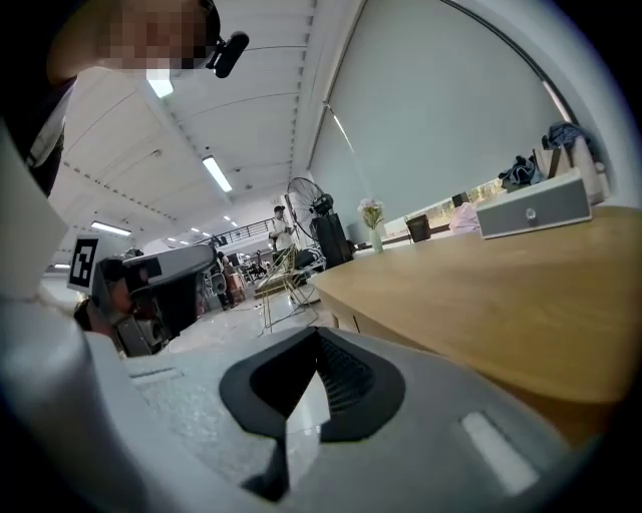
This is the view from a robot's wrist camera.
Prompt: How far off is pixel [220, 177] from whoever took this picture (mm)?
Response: Close to 2417 mm.

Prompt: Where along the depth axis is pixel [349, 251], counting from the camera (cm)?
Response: It's about 222.4 cm away.

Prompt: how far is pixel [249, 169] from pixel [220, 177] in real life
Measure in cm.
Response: 79.3 cm or so.

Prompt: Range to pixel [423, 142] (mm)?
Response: 836 mm.

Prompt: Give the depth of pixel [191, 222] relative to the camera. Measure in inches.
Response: 151.5 in, roughly.

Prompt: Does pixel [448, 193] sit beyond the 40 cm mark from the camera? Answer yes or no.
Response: yes

